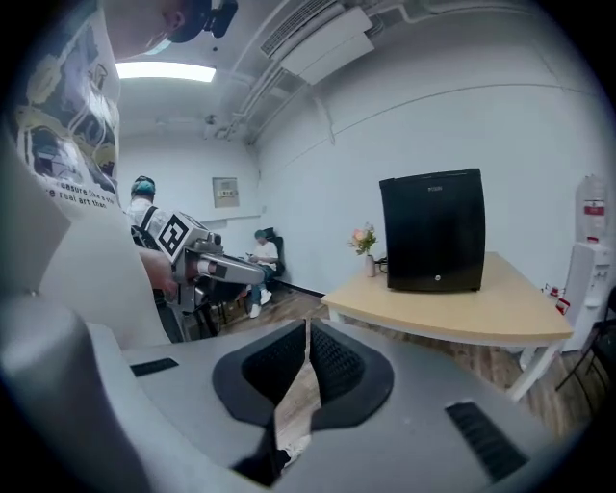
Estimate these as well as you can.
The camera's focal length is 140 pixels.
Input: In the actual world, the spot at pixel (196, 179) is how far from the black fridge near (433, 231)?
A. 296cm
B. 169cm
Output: A
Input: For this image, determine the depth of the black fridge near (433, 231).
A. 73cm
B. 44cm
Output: B
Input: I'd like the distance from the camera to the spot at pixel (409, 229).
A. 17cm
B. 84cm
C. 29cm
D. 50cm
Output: D
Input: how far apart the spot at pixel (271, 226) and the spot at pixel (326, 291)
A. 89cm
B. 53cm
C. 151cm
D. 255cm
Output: C
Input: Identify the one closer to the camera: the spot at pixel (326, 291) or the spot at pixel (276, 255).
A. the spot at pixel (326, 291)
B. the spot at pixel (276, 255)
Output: A
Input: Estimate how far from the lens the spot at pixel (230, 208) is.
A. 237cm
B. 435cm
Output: A
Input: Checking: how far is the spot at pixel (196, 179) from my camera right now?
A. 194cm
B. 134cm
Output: A
